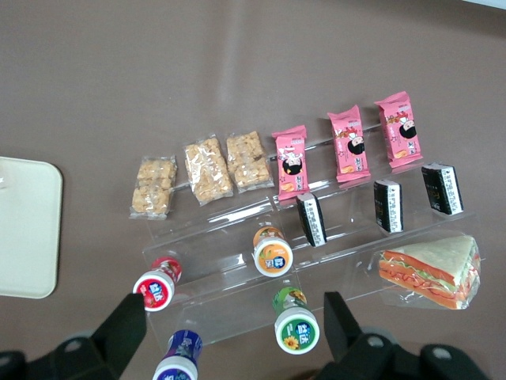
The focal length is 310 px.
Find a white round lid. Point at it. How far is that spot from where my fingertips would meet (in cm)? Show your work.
Where the fingertips would meet: at (237, 295), depth ≈ 15.5 cm
White round lid: at (155, 284), depth ≈ 42.4 cm
Forward = object depth − fingertip depth = 42.4 − 15.5 = 26.9 cm
Right of the fingertips ≈ -13.2 cm
Down from the fingertips ≈ 7.8 cm
Straight-line distance = √(forward² + right² + down²) = √(26.9² + (-13.2)² + 7.8²) = 31.0 cm
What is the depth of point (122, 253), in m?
0.591
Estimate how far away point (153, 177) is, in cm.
54.1
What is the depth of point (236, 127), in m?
0.570
